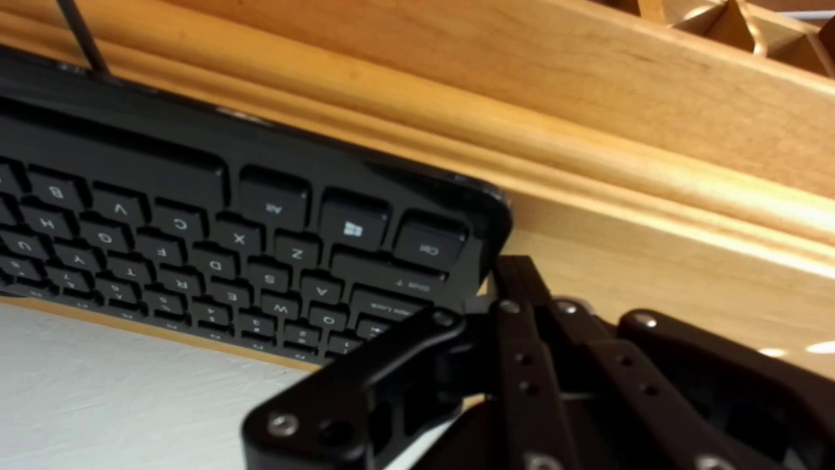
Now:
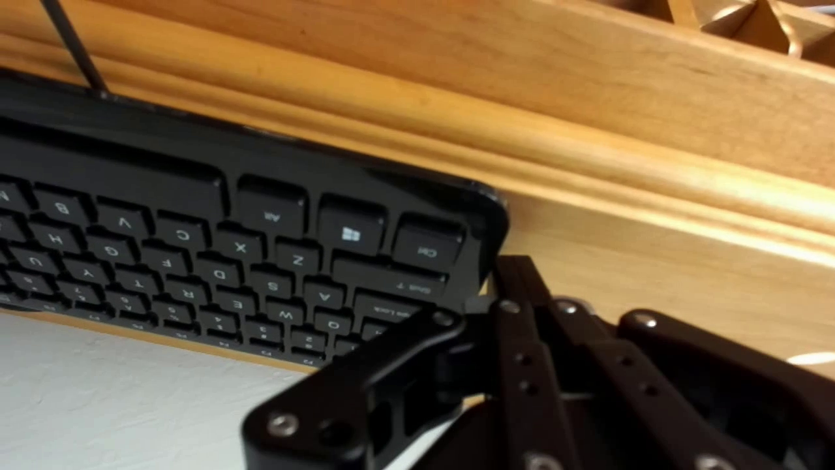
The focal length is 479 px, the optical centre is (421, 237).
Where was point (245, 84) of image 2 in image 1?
[169, 50]
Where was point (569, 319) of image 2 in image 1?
on the gripper
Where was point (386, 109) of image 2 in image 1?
[316, 81]
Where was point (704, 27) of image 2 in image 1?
[675, 26]
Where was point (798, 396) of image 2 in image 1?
on the gripper
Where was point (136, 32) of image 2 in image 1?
out of view
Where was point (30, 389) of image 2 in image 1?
out of view
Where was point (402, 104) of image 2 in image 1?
[332, 77]
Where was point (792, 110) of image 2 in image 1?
[735, 102]
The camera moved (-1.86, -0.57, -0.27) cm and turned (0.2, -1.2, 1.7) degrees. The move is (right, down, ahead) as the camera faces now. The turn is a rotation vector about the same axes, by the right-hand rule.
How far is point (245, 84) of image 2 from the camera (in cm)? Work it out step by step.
Same point in image 1: (169, 50)
Lens distortion: small
Corrected for the turn = (169, 50) rotated by (-0.2, 1.2, -1.7) degrees = (177, 61)
Parallax in x = 177 - 245 = -68 px
Pixels from centre = 177 - 421 = -244 px
Depth = (focal length * move right - pixels from centre * move ahead) / parallax = (479 * (-1.86) - (-244) * (-0.27)) / (-68) = (-890.94 - 65.88) / (-68) = -956.82 / (-68) = 14.1 cm
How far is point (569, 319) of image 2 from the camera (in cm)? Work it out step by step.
Same point in image 1: it moves with the camera, so can't triangulate
Depth ~ 12.2 cm
